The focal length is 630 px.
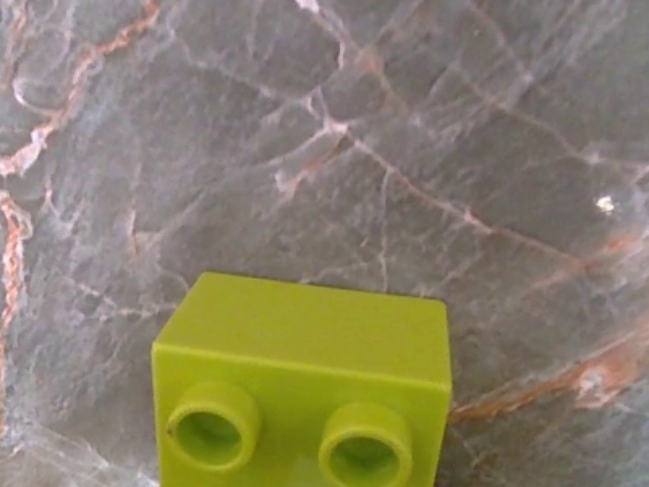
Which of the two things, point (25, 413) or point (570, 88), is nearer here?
point (570, 88)

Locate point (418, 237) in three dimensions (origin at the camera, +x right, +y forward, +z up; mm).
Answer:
(11, 77, 1)

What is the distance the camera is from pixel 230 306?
0.07 m

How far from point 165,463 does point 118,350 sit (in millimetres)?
21

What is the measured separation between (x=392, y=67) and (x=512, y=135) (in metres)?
0.01

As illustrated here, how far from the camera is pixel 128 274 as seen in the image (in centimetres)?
8.4

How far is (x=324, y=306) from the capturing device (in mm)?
76

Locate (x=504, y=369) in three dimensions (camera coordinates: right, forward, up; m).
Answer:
(0.023, 0.082, -0.016)

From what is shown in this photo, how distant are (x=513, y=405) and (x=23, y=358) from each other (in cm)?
7.1

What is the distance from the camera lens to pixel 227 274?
0.08 meters

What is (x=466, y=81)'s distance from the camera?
6.9cm

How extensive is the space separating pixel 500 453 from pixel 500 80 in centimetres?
5.0

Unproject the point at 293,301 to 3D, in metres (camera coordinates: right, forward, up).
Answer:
(-0.004, 0.077, -0.007)

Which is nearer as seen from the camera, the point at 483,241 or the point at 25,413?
the point at 483,241

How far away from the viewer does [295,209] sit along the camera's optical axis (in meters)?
0.08

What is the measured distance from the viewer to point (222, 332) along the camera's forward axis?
70 millimetres

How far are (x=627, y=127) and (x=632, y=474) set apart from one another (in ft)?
0.16

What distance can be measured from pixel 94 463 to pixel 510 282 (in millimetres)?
70

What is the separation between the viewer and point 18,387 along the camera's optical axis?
9.4cm

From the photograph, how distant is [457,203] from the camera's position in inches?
2.93
